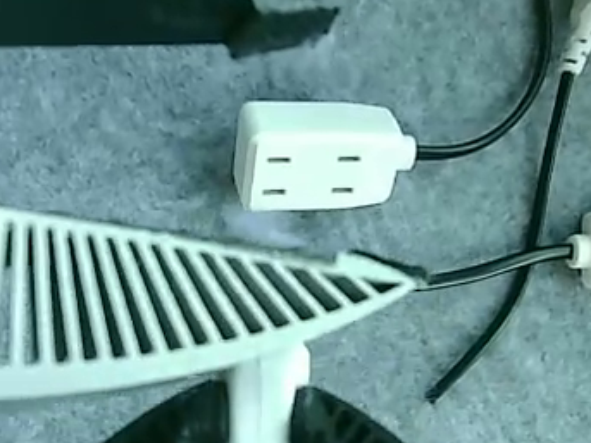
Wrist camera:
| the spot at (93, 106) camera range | 0.243 m |
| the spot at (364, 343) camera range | 0.263 m |
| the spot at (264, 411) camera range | 0.116 m |
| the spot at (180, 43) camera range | 0.122 m |
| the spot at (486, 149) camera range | 0.273 m |
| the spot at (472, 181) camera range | 0.272 m |
